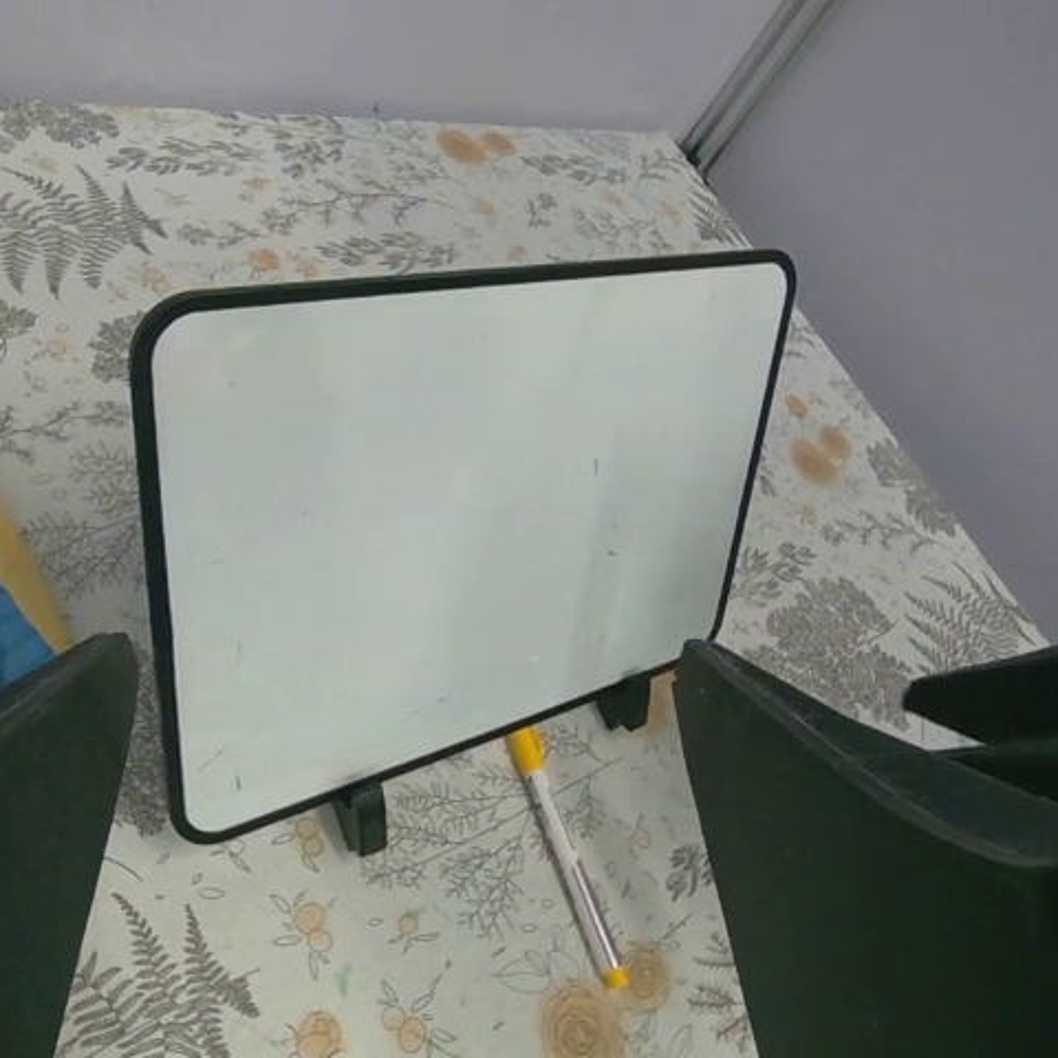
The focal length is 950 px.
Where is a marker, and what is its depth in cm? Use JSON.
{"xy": [525, 739], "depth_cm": 45.7}
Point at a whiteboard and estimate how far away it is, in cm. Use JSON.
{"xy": [448, 450], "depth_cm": 34.9}
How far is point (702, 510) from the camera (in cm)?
45.1
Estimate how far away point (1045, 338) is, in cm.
70.4
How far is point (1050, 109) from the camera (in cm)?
67.2
